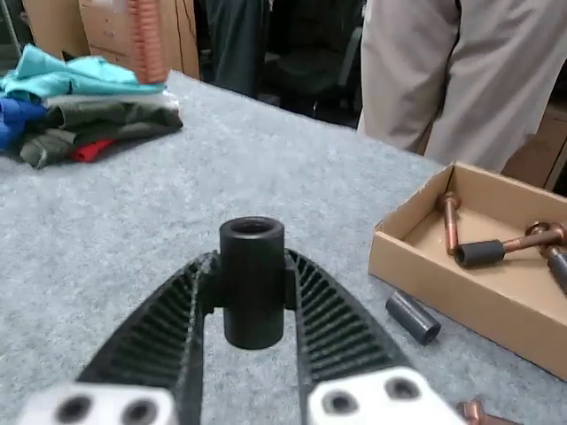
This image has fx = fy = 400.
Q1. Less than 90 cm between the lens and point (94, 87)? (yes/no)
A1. yes

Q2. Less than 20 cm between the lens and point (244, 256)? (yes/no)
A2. yes

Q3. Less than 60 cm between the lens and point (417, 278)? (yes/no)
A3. yes

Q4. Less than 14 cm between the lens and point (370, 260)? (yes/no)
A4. no

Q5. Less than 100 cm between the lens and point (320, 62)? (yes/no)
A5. no

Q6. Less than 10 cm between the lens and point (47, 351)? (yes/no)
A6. no

